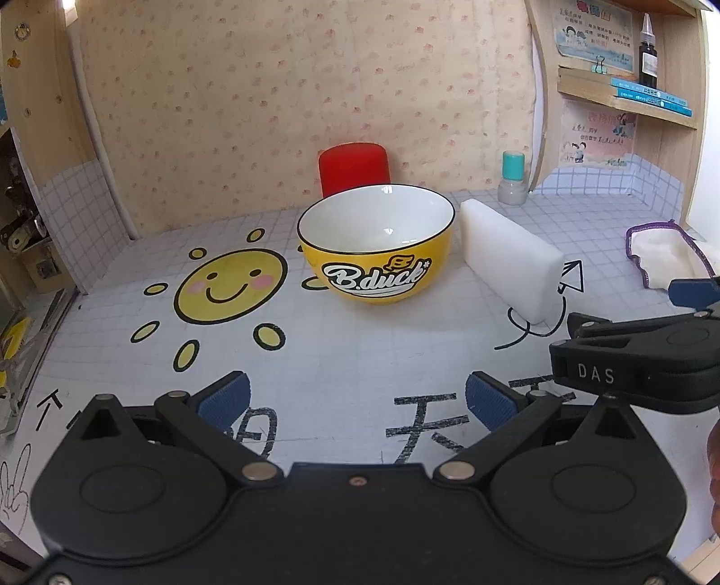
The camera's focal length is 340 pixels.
Picture the camera frozen in place: which way must the white sponge move to reach the horizontal centre of the image?
left
Ignoring horizontal offset, is the white sponge down or up from the red cylinder in the frame?
down
In relation to the yellow bowl @ (363, 232), is the white sponge right or left in the image?
right
Does sliding the red cylinder across to the white sponge bring it closer to the camera or take it farther from the camera?
closer
Going by the photo, to move the red cylinder to where the white sponge is, would you go right or left?
right
Hey, can you tell me if the yellow bowl @ (363, 232) is wider than 0.07 m?
Yes
